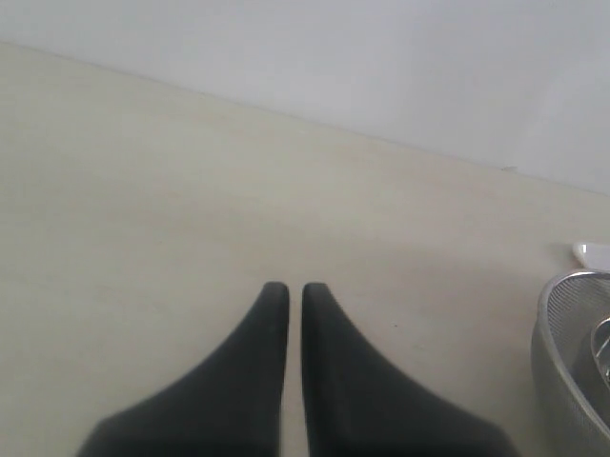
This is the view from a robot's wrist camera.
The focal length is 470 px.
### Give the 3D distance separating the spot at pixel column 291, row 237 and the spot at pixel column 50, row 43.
0.456 m.

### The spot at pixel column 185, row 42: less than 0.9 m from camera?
Yes.

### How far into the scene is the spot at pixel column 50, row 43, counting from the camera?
0.636 m.

